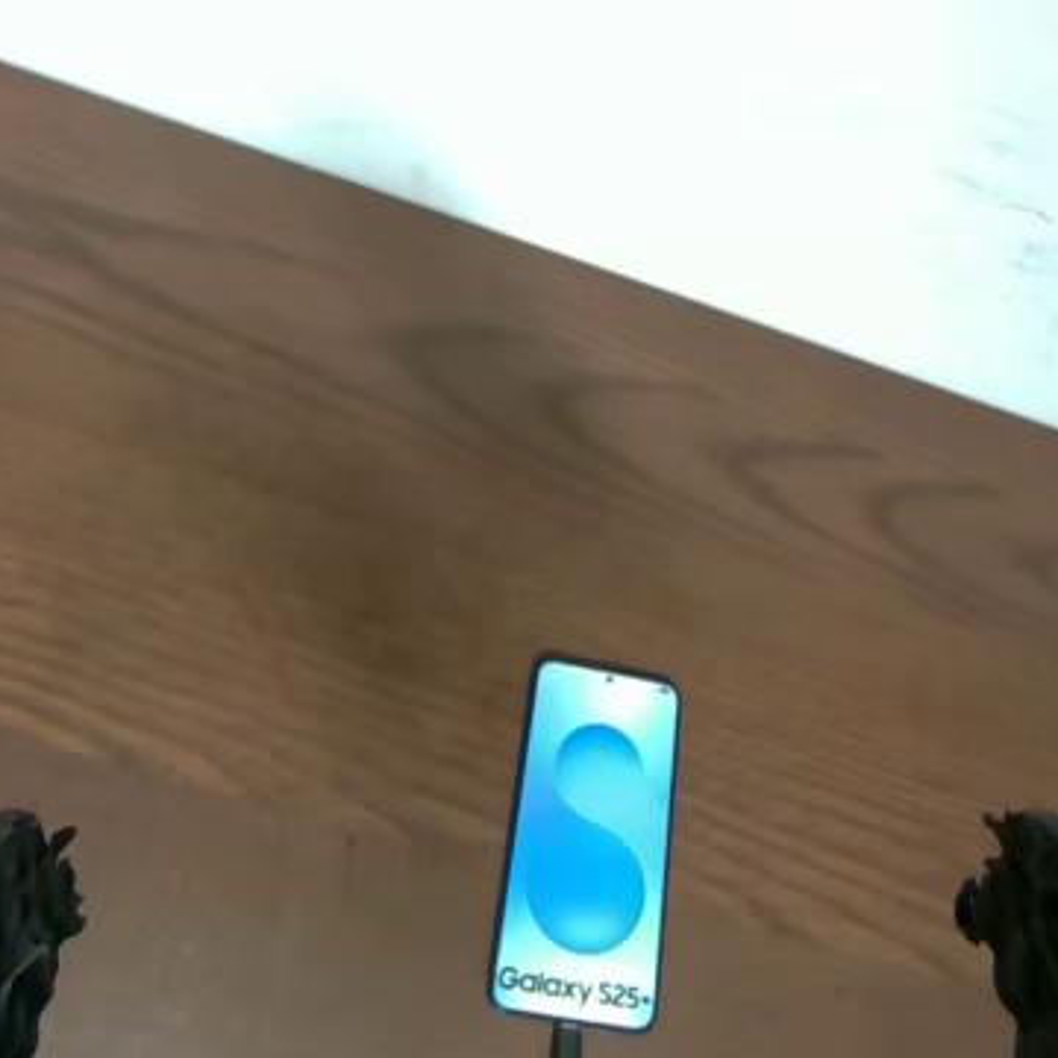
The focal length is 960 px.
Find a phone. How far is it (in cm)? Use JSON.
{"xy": [595, 803], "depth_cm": 44.5}
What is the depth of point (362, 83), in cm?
51.5
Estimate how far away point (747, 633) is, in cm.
51.2
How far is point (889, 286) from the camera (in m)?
0.558
